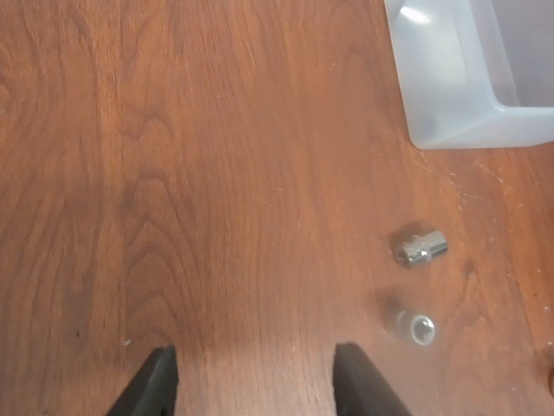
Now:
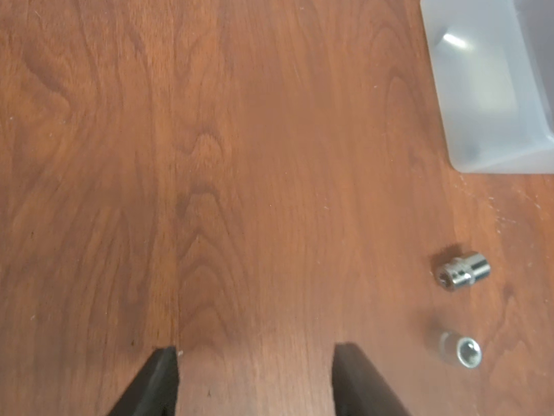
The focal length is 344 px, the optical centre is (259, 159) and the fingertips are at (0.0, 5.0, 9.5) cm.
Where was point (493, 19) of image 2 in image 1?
out of view
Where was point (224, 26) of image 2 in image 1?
[173, 7]
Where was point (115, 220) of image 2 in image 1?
[58, 209]
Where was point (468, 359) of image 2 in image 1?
[422, 336]
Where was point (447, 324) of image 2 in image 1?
[405, 303]
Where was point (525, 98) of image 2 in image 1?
[473, 69]
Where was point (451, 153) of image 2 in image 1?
[411, 130]
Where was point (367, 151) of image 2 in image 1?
[324, 130]
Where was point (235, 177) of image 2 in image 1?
[186, 161]
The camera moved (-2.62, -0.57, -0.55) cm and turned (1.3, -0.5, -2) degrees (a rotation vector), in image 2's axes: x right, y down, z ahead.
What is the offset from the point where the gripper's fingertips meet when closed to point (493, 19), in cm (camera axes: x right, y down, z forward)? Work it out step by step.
In image 1: out of view, so can't triangulate
Estimated depth: about 18.5 cm
Right of the camera: about 12.7 cm
Down from the camera: about -7.1 cm
Offset = (right, down, depth) - fingertips = (12.7, -7.1, 18.5) - (0.0, 5.0, 9.5) = (12.7, -12.1, 9.0) cm
If I closed now, would that point be between the fingertips? no
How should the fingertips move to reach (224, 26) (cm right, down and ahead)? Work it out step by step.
In image 1: (173, 7)
Lens distortion: small
Without the rotation = (173, 7) rotated by (-1.3, 0.5, 2) degrees = (182, 14)
Shift in x = 182 - 224 = -42 px
Pixels from centre = 182 - 259 = -77 px
Depth = (focal length * move right - pixels from centre * move ahead) / shift = (344 * (-2.62) - (-77) * (-0.55)) / (-42) = (-901.28 - 42.35) / (-42) = -943.63 / (-42) = 22.5 cm
Right of the camera: about -2.3 cm
Down from the camera: about -8.1 cm
Offset = (right, down, depth) - fingertips = (-2.3, -8.1, 22.5) - (0.0, 5.0, 9.5) = (-2.3, -13.1, 13.0) cm
If I closed now, would that point be between the fingertips? no
